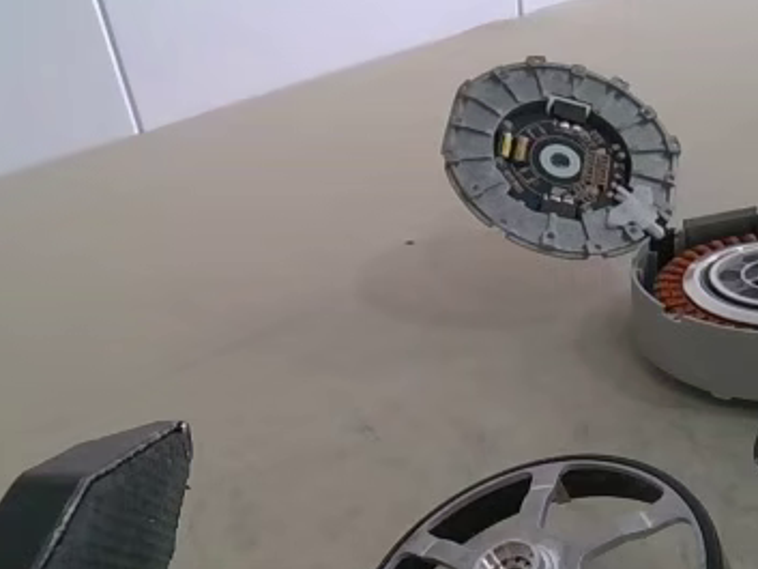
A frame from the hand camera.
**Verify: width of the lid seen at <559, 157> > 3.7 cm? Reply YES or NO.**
YES

